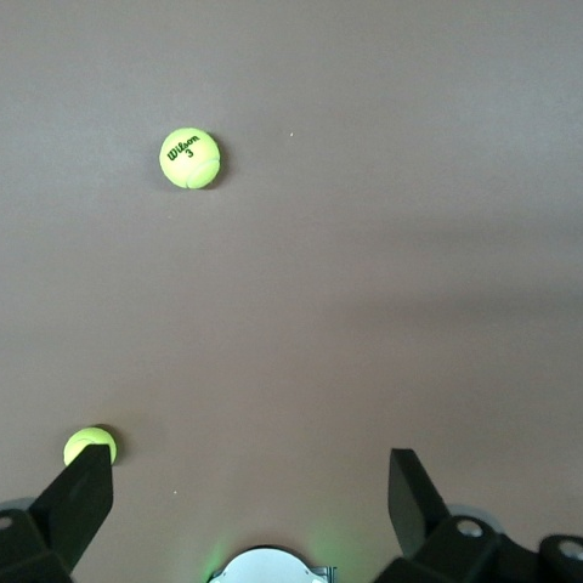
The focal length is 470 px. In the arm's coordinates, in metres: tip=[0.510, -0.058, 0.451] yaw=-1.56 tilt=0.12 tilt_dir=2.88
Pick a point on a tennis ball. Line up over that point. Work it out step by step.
Tennis ball: at (188, 151)
Going straight down, the gripper lands at: (284, 273)
Offset right in the picture: about -0.100 m
Offset up in the picture: about 0.149 m
Picture right, in the arm's axes = (cos(yaw), sin(yaw)) = (cos(-1.56), sin(-1.56)) = (0.011, -1.000)
Picture up, in the arm's axes = (-sin(yaw), cos(yaw)) = (1.000, 0.011)
Move = offset right * picture right + offset up * picture up = -0.100 * (0.011, -1.000) + 0.149 * (1.000, 0.011) = (0.148, 0.102) m
Target = tip + move = (0.510, -0.058) + (0.148, 0.102) = (0.658, 0.044) m
Distance to move = sqrt(0.148^2 + 0.102^2) = 0.180 m
Lined up before the move (within 0.02 m)? 0.180 >= 0.02, so no
